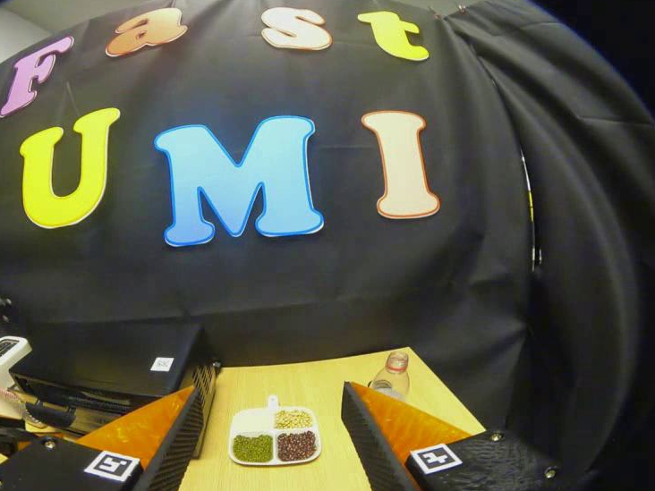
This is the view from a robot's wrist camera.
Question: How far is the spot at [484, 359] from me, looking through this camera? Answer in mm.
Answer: 676

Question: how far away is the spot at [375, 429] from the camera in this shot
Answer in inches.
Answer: 3.6

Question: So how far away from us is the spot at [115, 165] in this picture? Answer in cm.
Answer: 44.5

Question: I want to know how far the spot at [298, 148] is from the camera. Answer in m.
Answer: 0.529

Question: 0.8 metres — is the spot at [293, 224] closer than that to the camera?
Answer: Yes.

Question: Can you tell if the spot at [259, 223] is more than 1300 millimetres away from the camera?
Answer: No.

